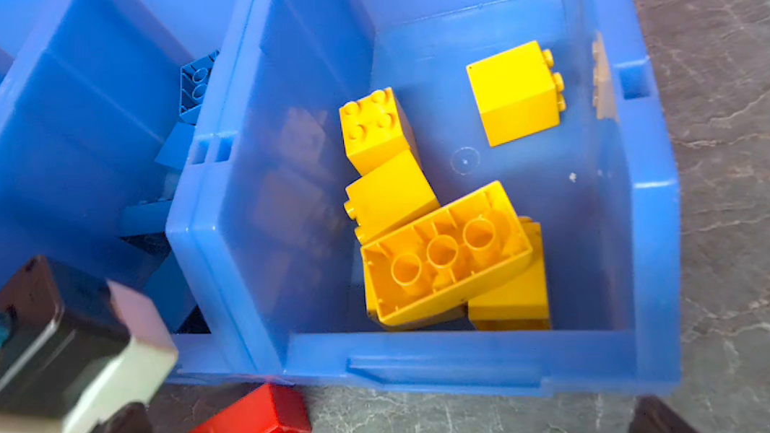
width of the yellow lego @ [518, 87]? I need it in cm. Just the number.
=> 4
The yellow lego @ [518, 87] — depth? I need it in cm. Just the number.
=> 25
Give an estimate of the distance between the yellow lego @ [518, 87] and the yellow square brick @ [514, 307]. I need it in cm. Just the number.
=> 10
